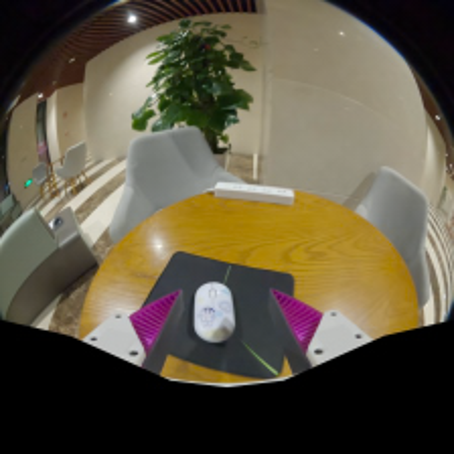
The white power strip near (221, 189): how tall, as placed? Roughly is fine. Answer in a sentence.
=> Its top is 0.03 m up.
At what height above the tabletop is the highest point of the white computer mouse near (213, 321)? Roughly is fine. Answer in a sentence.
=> Its top is 0.03 m up.
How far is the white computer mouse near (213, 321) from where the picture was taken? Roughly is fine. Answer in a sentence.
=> The depth is 0.22 m.
